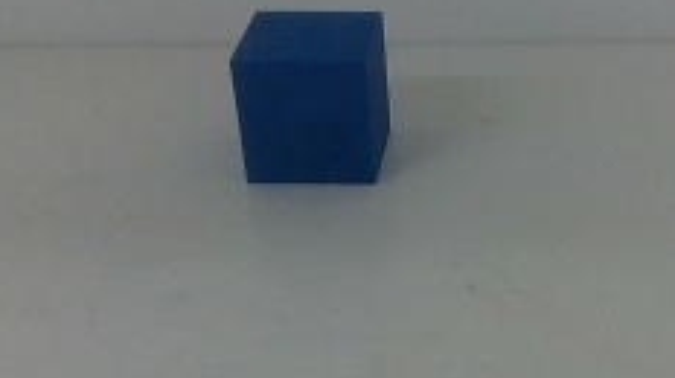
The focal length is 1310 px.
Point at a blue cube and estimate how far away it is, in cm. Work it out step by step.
Position in the image: (312, 94)
Edge pixels: (309, 13), (309, 181)
Apparent size = 181 - 13 = 168 px
Physical size ~ 6.6 cm
Distance = focal length * physical size / apparent size = 1310 * 6.6 / 168 = 51.5 cm
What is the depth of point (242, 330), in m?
0.434
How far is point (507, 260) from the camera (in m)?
0.468
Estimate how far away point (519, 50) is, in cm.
63.0
